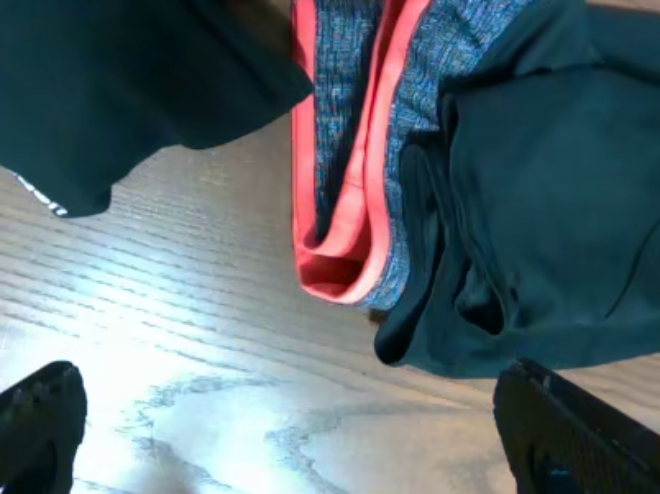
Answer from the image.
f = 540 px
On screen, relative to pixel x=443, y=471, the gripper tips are higher.
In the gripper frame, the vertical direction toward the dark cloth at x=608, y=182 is down.
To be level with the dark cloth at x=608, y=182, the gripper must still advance 20 centimeters.
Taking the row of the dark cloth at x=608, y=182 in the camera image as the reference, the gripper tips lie below it.
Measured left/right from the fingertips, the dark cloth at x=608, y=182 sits 18 centimeters right.
